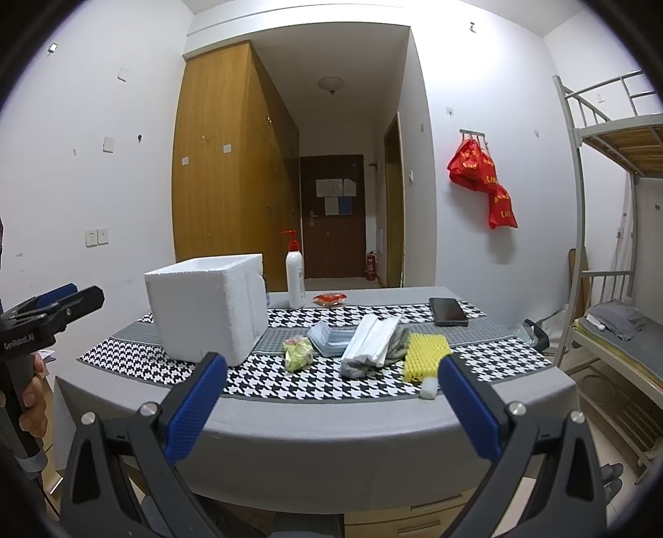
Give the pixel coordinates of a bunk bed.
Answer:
(579, 200)

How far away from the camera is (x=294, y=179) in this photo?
3508 mm

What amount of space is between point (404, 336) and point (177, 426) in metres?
0.376

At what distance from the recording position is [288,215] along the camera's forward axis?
3.127 metres

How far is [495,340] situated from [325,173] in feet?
13.011

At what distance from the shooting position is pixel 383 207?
10.505ft

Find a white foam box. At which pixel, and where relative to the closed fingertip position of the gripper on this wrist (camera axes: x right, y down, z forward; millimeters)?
(207, 308), offset (-192, 5, 227)

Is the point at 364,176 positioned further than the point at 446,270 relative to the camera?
Yes

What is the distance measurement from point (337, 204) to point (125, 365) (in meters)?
3.938

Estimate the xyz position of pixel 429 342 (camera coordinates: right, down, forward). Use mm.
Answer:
(159, 99, 386)

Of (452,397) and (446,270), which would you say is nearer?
(452,397)

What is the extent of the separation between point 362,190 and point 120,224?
138.49 inches

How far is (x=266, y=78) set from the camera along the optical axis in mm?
1802

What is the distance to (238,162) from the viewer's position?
1499 millimetres

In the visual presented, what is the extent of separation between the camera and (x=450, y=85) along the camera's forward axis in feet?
3.957

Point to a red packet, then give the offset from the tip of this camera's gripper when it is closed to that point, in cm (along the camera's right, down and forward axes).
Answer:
(330, 299), offset (-0.6, 0.9, 52.1)

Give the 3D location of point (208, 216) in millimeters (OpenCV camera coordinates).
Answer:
(-867, -460, 1590)

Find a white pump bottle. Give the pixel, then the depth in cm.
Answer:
(295, 277), 62.8 cm

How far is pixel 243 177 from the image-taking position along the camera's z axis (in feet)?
5.205

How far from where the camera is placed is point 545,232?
1405mm

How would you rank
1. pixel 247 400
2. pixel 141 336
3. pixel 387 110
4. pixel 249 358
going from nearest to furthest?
1. pixel 247 400
2. pixel 249 358
3. pixel 141 336
4. pixel 387 110

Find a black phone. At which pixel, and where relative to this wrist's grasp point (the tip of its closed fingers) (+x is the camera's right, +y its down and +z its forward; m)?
[448,311], offset (0.267, 0.033, 0.412)

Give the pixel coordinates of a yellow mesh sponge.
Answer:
(427, 351)
